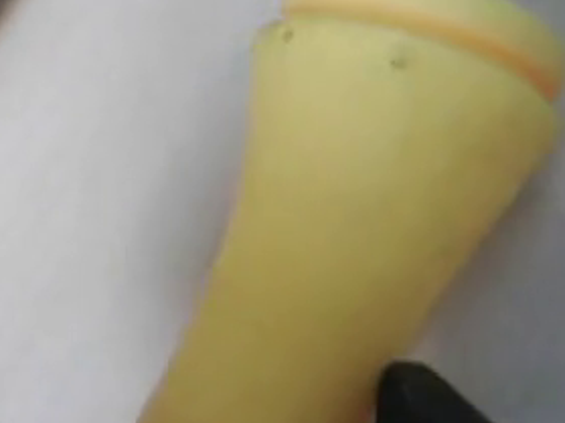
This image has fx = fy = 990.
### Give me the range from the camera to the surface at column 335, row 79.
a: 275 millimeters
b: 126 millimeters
b

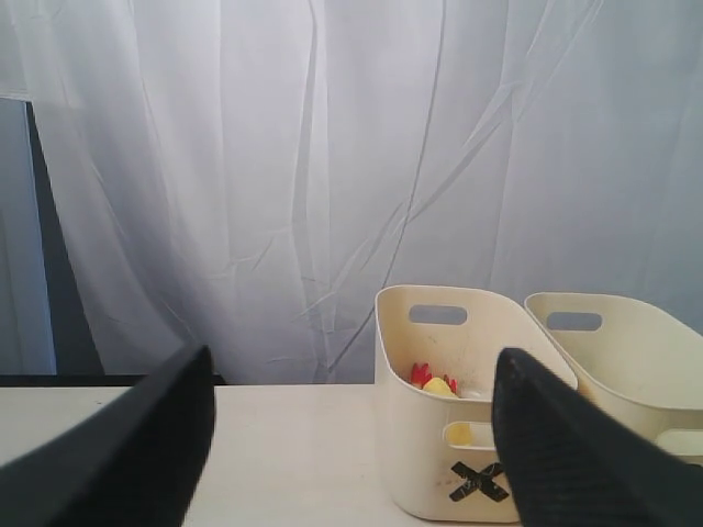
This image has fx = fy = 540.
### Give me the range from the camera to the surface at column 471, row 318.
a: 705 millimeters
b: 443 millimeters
a

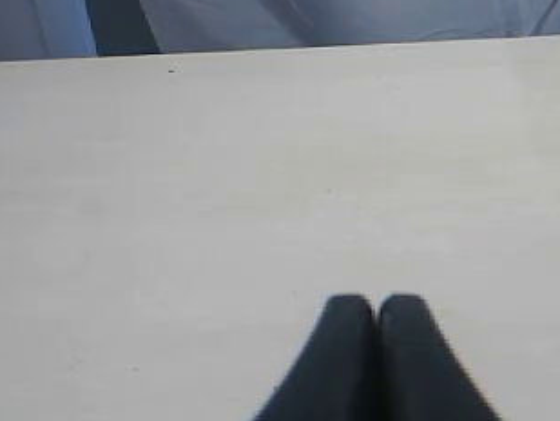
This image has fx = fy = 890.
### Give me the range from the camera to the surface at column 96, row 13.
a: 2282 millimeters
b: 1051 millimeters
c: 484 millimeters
b

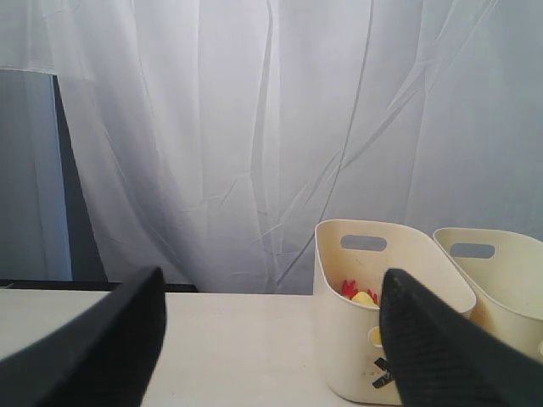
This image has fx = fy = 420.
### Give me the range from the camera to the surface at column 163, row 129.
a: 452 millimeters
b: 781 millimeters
b

